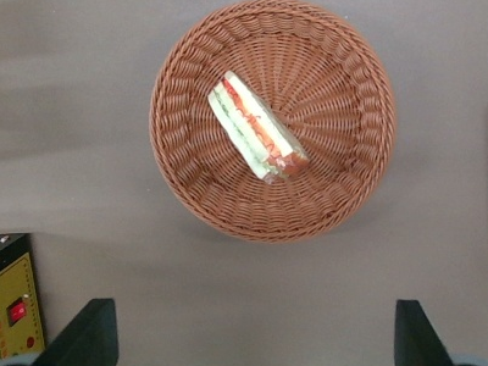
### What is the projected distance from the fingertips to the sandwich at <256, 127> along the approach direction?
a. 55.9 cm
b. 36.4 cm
b

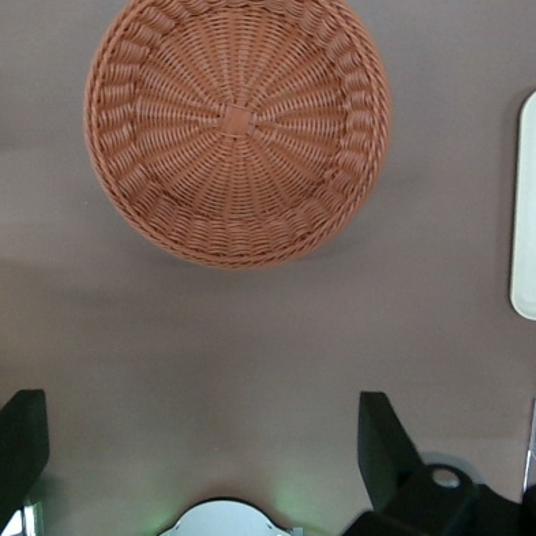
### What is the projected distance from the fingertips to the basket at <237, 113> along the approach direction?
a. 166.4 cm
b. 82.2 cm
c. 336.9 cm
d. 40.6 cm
d

